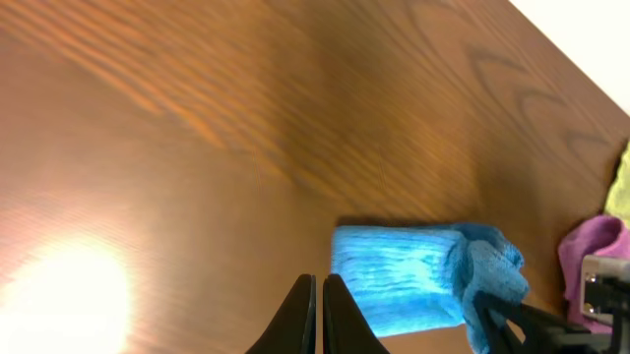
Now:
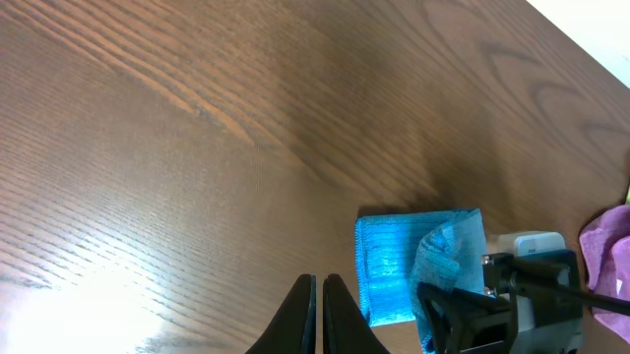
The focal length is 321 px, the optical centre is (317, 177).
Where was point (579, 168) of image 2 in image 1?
[560, 178]
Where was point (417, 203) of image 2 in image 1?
[397, 212]
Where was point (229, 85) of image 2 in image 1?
[199, 84]
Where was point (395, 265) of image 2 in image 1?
[370, 280]
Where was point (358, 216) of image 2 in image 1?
[336, 226]
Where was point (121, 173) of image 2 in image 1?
[75, 178]
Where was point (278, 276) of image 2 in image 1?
[248, 289]
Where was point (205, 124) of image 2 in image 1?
[171, 126]
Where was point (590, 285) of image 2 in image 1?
[566, 294]
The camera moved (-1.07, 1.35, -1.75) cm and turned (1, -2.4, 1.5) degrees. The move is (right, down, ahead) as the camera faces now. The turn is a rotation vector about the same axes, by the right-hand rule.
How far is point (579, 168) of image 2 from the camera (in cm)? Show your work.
Same point in image 1: (560, 178)
Lens distortion: small
Corrected for the turn = (560, 178) rotated by (-1, 2.4, -1.5) degrees = (582, 177)
Disparity in y = 177 - 168 = 9 px, too small to triangulate
Depth by eye ≈ 45.6 cm
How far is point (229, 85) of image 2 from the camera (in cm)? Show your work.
Same point in image 1: (199, 84)
Lens distortion: small
Corrected for the turn = (199, 84) rotated by (-1, 2.4, -1.5) degrees = (212, 94)
Disparity in x = 212 - 229 = -17 px
Pixels from centre = 212 - 317 = -105 px
Depth = (focal length · move right - pixels from centre · move ahead) / disparity = (321 · (-1.07) - (-105) · (-1.75)) / (-17) = (-343.47 - 183.75) / (-17) = -527.22 / (-17) = 31.0 cm
